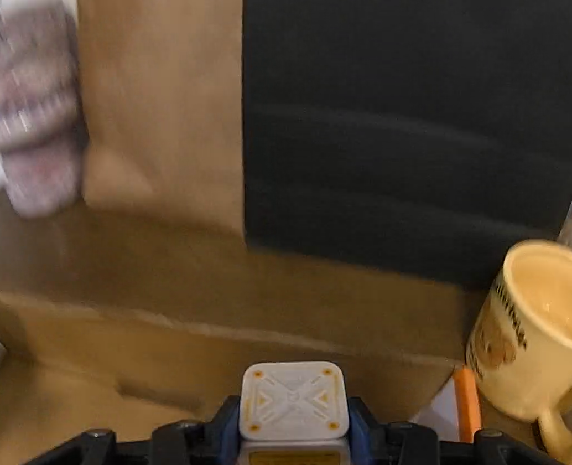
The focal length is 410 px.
Query: Report the point-to-point distance between the yellow mug located at (554, 346) and the charger located at (292, 402). I need it in centimetres.
Result: 15
Query: What's the z-distance of the black bag located at (420, 86) from the camera? I need it in centimetres.
Result: 25
Query: how far is it the brown bag located at (160, 91) to the black bag located at (420, 86)
I need it in centimetres.
Result: 22
Query: Depth estimate for the surface at (22, 402), please. I need it in centimetres.
Result: 22
Query: From the camera, how far is the yellow mug located at (554, 346)? I need it in centimetres.
Result: 18
Query: dist the vase located at (28, 114) to the surface at (384, 49)? I need it in centimetres.
Result: 34
